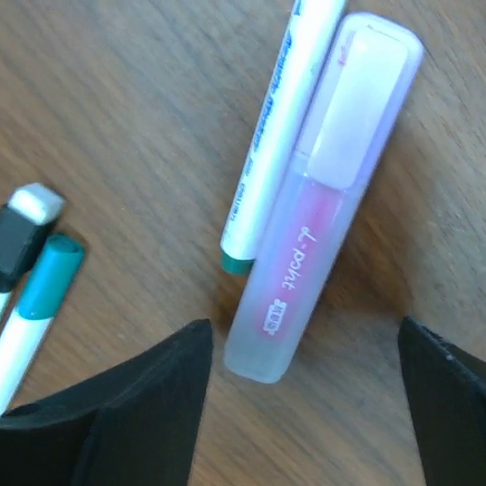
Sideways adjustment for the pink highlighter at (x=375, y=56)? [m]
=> From here, 0.018m to the right.
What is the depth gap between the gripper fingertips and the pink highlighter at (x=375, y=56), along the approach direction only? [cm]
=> Something like 3.3cm.
